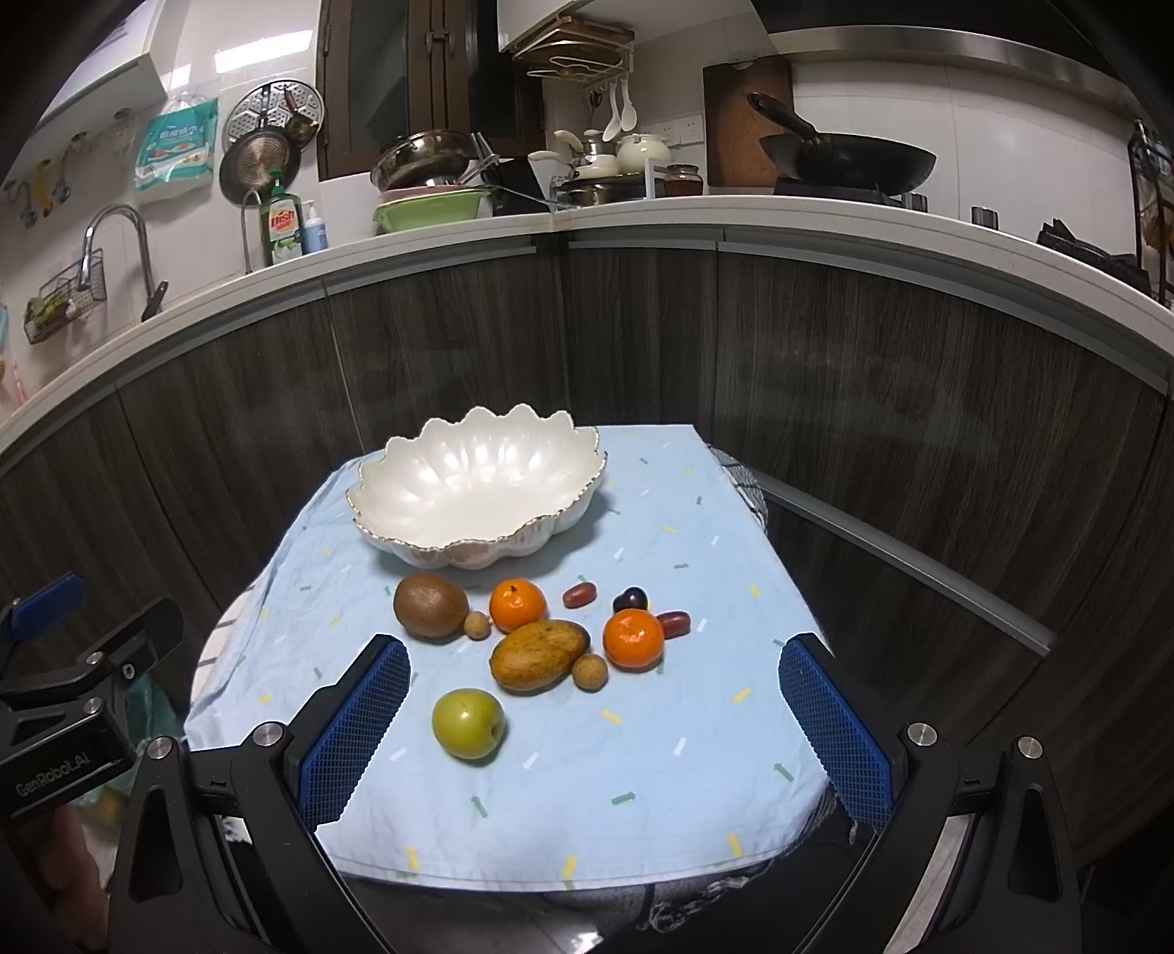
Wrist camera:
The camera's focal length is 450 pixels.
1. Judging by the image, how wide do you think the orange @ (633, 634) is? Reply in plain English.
The real width of the orange @ (633, 634) is roughly 4.4 centimetres.
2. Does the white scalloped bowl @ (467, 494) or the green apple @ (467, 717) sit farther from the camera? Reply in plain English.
Depth comparison of the white scalloped bowl @ (467, 494) and the green apple @ (467, 717): the farther is the white scalloped bowl.
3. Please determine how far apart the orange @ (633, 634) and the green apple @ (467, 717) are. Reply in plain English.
From the orange @ (633, 634) to the green apple @ (467, 717) it is 12.8 centimetres.
